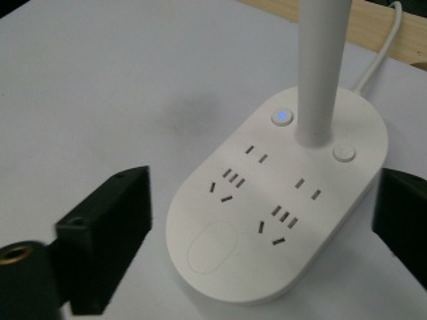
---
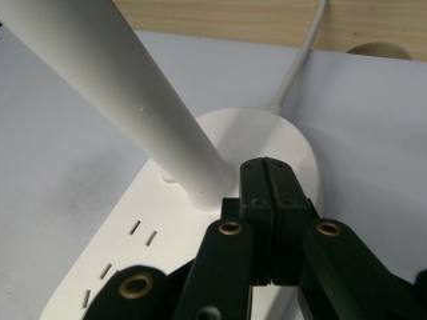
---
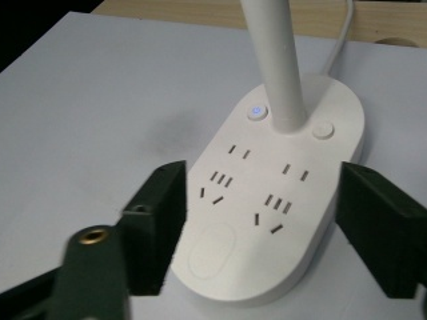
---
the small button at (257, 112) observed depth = 0.216 m
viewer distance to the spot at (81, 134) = 0.337 m
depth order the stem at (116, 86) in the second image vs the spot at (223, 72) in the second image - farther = the spot at (223, 72) in the second image
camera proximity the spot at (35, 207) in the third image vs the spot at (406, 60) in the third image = the spot at (406, 60) in the third image
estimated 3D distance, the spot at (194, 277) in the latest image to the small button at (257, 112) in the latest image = 0.122 m
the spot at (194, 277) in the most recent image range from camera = 0.169 m
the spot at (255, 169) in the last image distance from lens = 0.192 m
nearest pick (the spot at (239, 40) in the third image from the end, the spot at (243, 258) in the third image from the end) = the spot at (243, 258) in the third image from the end
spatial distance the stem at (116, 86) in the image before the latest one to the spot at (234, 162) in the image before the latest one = 0.080 m
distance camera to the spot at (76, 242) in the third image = 0.065 m
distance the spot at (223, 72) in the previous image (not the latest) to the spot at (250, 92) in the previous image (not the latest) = 0.034 m
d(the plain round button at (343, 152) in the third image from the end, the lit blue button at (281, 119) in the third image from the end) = 0.051 m
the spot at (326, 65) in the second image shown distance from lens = 0.191 m
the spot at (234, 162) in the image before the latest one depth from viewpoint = 0.146 m
